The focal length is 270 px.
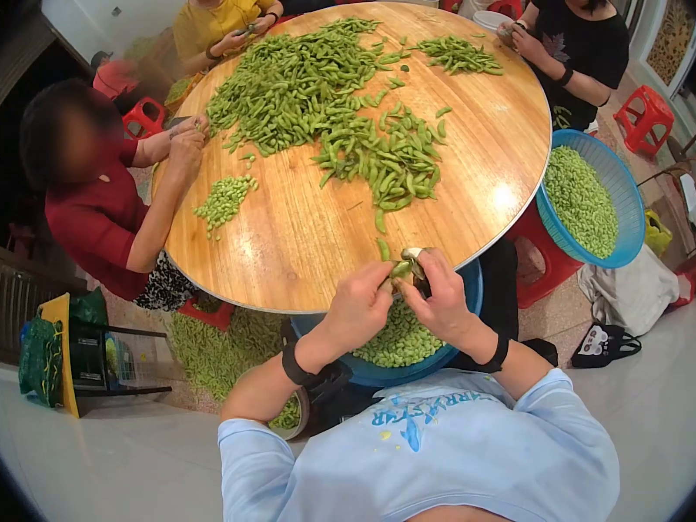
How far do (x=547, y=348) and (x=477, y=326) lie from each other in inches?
35.91

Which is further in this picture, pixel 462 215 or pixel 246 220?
pixel 246 220

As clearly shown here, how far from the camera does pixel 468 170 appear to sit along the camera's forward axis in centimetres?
41.9

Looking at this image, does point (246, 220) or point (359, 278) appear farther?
point (246, 220)

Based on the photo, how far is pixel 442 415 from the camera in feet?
0.84

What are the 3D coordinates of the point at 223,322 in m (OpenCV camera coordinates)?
(-0.632, 0.317, 1.234)

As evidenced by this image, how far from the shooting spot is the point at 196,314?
1.29 m

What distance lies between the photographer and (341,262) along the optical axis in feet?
1.42

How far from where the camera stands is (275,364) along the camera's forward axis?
316mm

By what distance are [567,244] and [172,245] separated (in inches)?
37.47

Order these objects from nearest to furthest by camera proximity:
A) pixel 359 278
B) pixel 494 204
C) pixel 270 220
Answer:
1. pixel 359 278
2. pixel 494 204
3. pixel 270 220

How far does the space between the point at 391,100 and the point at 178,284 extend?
2.702 ft

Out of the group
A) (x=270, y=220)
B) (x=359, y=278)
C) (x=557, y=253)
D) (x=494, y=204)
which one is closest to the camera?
(x=359, y=278)

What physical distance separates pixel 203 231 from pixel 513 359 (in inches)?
24.27

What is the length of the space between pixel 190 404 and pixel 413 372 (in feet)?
4.68

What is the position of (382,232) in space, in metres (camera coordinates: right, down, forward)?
(0.055, -0.046, 0.422)

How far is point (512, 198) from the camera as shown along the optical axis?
0.39 metres

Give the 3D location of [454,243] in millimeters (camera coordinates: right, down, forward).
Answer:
(167, -26, 397)

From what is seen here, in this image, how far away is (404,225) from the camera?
16.68 inches

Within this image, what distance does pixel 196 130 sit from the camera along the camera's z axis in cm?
53.7

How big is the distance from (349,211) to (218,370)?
1.18 m

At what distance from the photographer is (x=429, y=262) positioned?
30.1 centimetres
